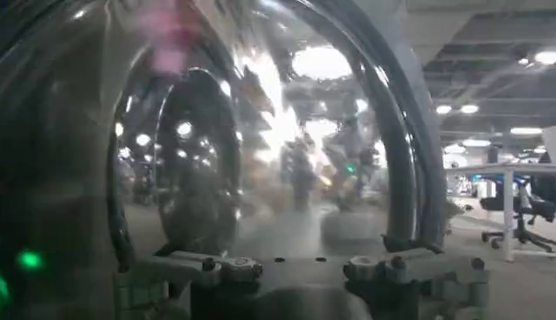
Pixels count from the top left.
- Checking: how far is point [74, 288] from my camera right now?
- 31.7 cm
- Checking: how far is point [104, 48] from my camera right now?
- 34.6 cm
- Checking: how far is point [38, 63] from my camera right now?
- 30.2 cm
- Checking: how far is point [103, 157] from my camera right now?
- 34.4 cm
